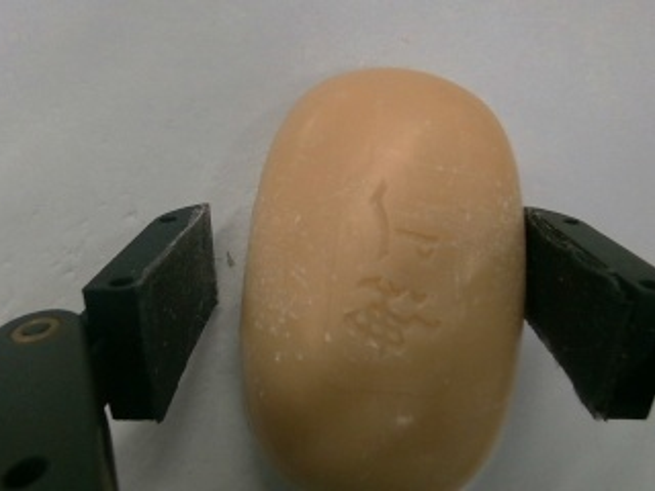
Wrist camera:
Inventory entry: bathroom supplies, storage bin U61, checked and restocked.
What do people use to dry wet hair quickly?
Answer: A hair dryer.
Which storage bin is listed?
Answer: The listed storage bin is U61.
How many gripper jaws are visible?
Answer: Two gripper jaws are visible.
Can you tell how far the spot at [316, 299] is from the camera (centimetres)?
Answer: 7.5 centimetres
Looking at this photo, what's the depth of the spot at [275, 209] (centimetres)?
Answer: 8.1 centimetres
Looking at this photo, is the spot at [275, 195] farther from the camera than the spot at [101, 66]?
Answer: no
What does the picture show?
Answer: A tan, rounded bar with engraved markings sits on a pale surface between two black gripper jaws.
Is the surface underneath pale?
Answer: Yes, the surface is pale.
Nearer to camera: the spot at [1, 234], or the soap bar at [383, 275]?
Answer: the soap bar at [383, 275]
